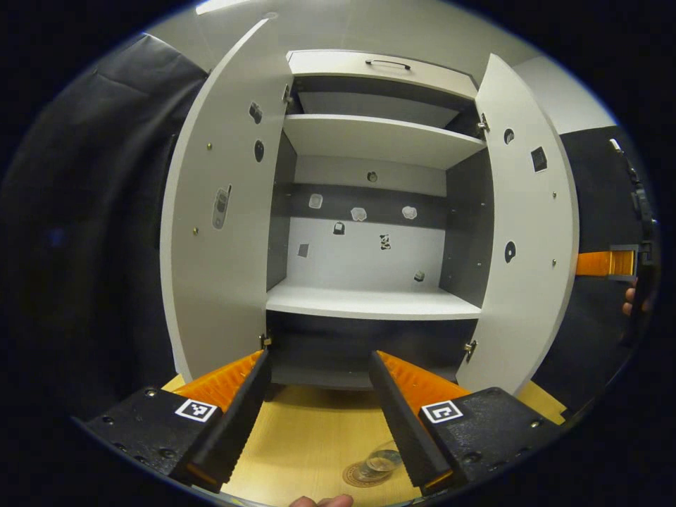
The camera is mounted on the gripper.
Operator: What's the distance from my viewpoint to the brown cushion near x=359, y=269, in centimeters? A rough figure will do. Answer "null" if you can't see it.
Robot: null
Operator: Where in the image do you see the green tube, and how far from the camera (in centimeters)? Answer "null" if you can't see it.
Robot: null
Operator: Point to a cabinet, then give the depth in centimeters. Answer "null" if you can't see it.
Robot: x=372, y=303, 47 centimetres
